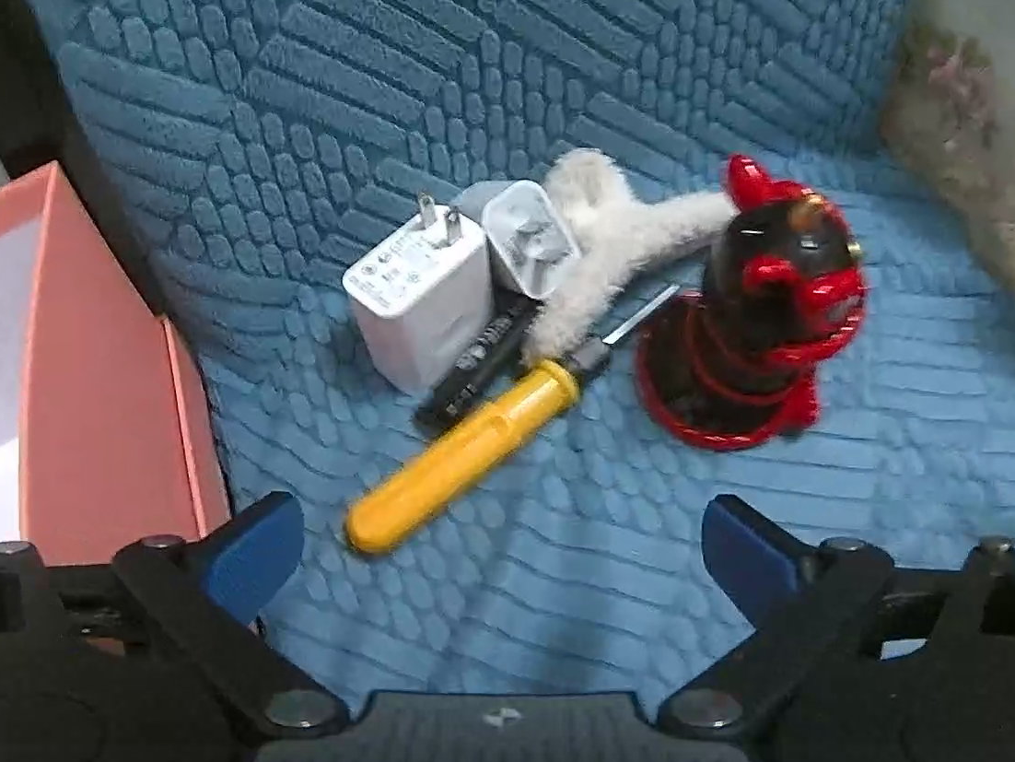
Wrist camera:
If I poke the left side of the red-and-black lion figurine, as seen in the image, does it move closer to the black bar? No
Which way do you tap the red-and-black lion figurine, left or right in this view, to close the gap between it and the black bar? Left
